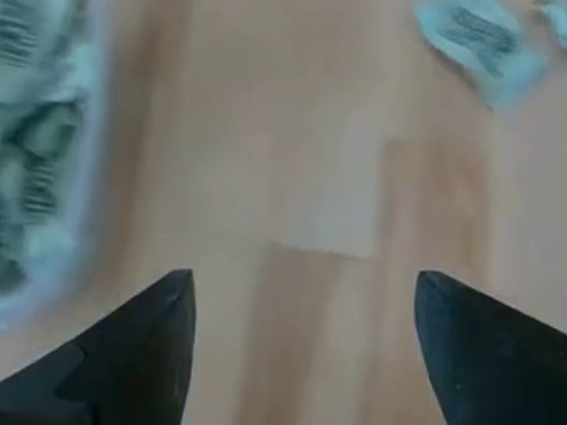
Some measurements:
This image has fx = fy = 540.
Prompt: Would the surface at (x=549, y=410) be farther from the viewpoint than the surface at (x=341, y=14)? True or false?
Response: False

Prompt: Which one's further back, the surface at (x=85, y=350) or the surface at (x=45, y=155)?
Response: The surface at (x=45, y=155)

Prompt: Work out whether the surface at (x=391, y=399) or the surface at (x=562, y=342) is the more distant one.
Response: The surface at (x=391, y=399)

